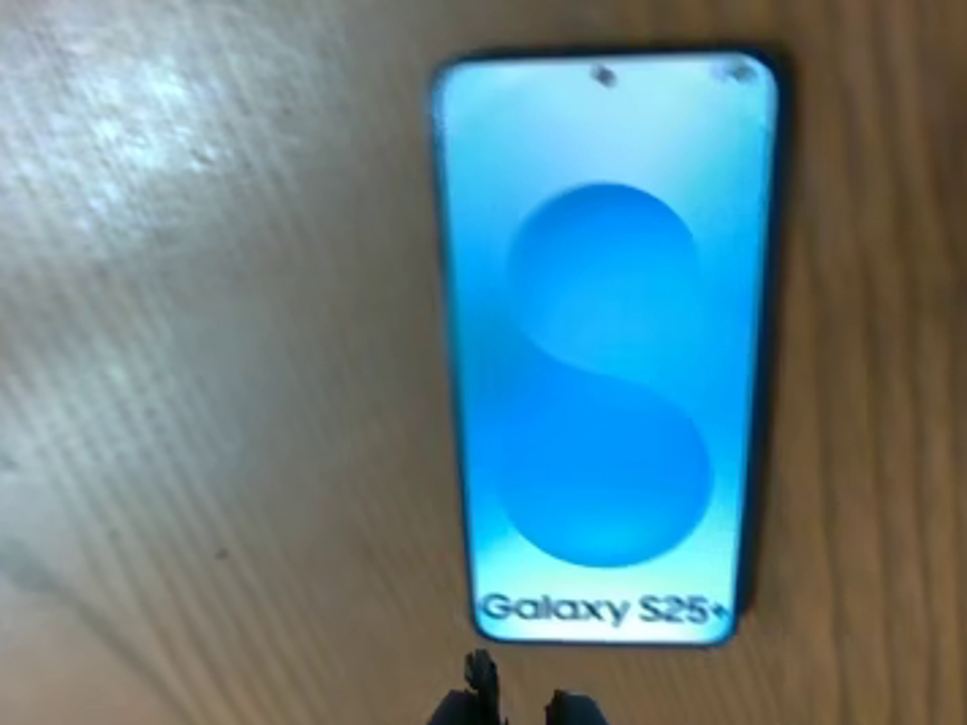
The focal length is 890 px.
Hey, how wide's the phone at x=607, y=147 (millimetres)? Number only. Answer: 76
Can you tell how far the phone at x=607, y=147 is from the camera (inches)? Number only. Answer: 7.6
